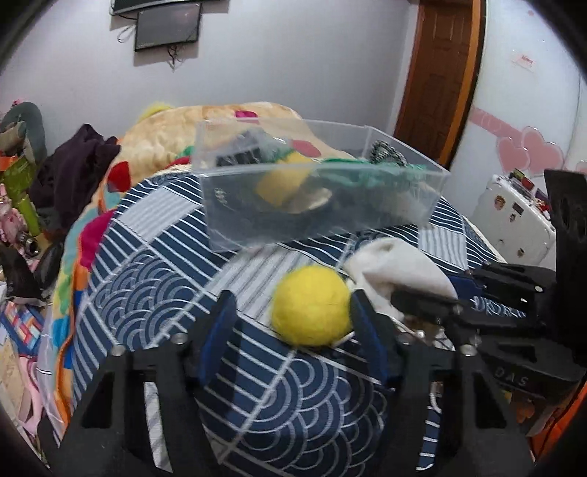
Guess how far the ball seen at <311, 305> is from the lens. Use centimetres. 11.4 cm.
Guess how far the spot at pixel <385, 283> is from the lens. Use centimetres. 13.9 cm.
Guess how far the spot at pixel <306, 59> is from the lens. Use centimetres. 129.0 cm.
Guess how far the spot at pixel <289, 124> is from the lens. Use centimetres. 27.5 cm.
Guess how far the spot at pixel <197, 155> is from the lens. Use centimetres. 14.9 cm.
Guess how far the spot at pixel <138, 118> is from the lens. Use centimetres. 104.2 cm.
